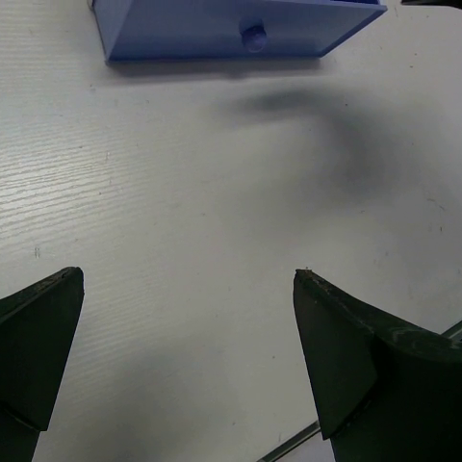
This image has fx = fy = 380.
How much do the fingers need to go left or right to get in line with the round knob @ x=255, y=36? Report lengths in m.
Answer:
Right: 0.046m
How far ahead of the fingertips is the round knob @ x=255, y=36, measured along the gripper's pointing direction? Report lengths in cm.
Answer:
~21.8cm
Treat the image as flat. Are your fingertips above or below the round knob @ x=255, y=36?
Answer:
Below
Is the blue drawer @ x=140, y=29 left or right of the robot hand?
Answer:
Left
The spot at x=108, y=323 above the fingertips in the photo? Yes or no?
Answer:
No
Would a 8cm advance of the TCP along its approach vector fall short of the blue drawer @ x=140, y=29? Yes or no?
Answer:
Yes
